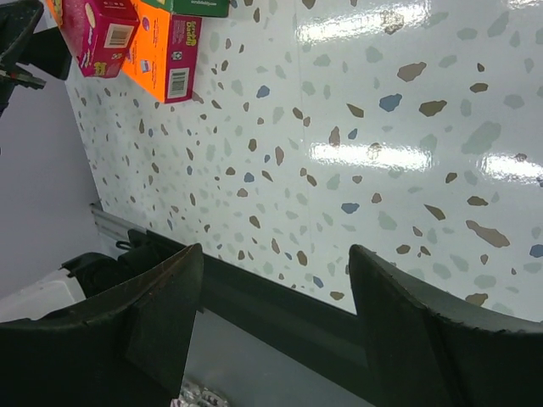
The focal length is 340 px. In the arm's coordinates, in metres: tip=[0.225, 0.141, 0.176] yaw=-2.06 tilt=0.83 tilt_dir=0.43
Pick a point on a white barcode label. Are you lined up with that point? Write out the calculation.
White barcode label: at (120, 33)
Spot straight below the gripper: (415, 168)
Gap right in the picture ≈ -0.318 m
Gap up in the picture ≈ 0.107 m
Picture right, in the arm's axes = (cos(yaw), sin(yaw)) = (cos(-2.06), sin(-2.06)) = (-0.470, -0.883)
Picture up, in the arm's axes = (-sin(yaw), cos(yaw)) = (0.883, -0.470)
Move = gap right × picture right + gap up × picture up = -0.318 × (-0.470, -0.883) + 0.107 × (0.883, -0.470) = (0.244, 0.231) m
New position = tip + move = (0.225, 0.141) + (0.244, 0.231) = (0.469, 0.372) m
Distance to move = √(0.244² + 0.231²) = 0.336 m
Lined up (within 0.02 m)? 0.336 ≥ 0.02, so no
